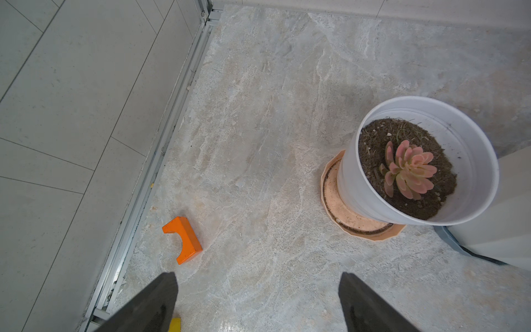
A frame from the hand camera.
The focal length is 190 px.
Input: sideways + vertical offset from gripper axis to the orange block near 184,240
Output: 10.7 cm left; 11.3 cm down.
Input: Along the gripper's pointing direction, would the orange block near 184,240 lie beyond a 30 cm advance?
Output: No.
